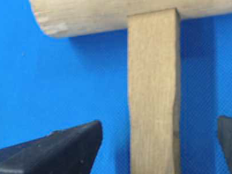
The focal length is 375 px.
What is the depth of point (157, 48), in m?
0.15
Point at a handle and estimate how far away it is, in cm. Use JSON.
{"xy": [154, 78], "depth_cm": 15.1}
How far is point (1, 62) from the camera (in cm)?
17.4
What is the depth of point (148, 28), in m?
0.15
